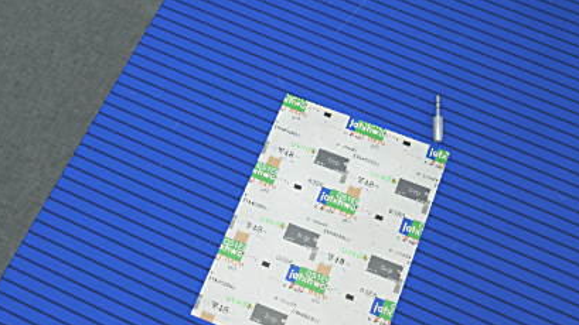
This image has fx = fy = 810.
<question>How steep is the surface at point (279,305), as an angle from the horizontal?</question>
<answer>0°</answer>
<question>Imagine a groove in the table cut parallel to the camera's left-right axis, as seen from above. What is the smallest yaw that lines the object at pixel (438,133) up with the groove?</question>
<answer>86°</answer>
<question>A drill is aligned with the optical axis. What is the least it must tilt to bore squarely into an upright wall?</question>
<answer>68°</answer>
